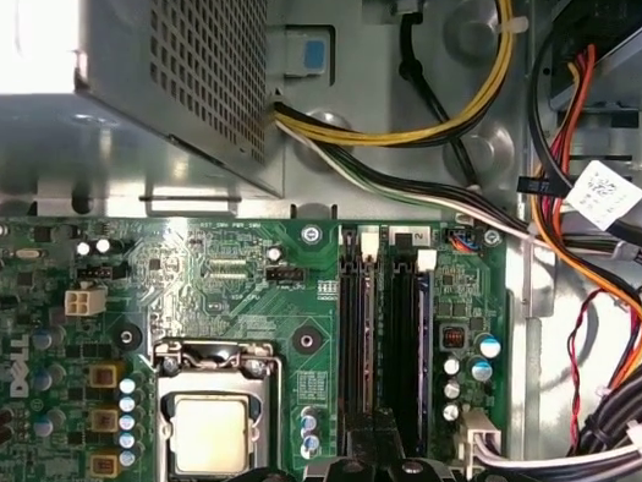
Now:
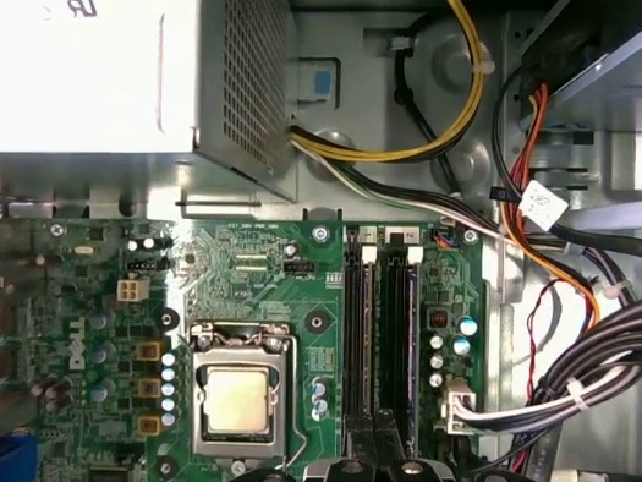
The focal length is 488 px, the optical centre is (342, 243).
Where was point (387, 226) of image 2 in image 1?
[391, 226]
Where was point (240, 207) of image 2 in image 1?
[216, 203]
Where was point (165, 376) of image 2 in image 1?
[124, 406]
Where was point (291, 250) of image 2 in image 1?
[276, 254]
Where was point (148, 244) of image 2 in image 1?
[102, 246]
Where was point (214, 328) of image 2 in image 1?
[183, 348]
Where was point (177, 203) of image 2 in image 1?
[141, 198]
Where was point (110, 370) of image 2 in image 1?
[59, 397]
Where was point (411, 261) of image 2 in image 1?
[421, 267]
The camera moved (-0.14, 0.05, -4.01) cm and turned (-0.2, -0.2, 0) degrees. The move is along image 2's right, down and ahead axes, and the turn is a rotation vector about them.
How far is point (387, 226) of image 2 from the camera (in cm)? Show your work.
Same point in image 1: (391, 226)
Lens distortion: small
Corrected for the turn = (391, 226) rotated by (0.2, 0.2, 0) degrees = (393, 224)
Disparity in x = 393 - 387 = 6 px, too small to triangulate
Depth by eye ~ 23.3 cm
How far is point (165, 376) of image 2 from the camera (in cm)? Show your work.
Same point in image 1: (124, 406)
Lens distortion: small
Corrected for the turn = (124, 406) rotated by (0.2, 0.2, 0) degrees = (126, 404)
Disparity in x = 126 - 165 = -39 px
Pixels from centre = 126 - 342 = -216 px
Depth = (focal length * move right - pixels from centre * move ahead) / disparity = (488 * (-0.14) - (-216) * (-4.01)) / (-39) = (-68.32 - 866.16) / (-39) = -934.48 / (-39) = 24.0 cm
